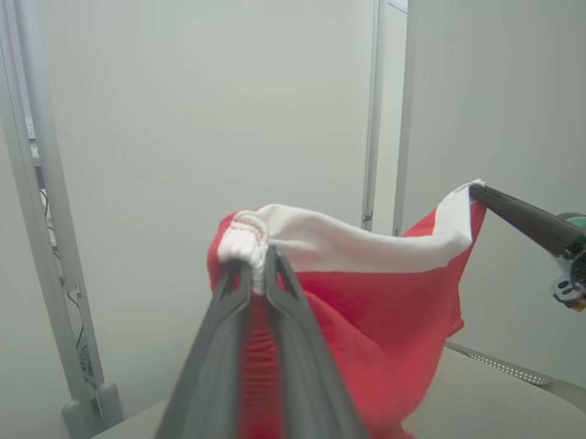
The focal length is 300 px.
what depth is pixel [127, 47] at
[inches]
Close to 21.1in.
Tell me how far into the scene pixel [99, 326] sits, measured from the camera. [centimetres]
57.5cm, roughly.
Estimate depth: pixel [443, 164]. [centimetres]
Around 94.4cm.
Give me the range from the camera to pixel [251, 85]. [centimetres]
Roughly 71.3cm.
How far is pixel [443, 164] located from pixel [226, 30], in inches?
Looks like 27.8in.
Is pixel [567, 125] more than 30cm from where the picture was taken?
yes
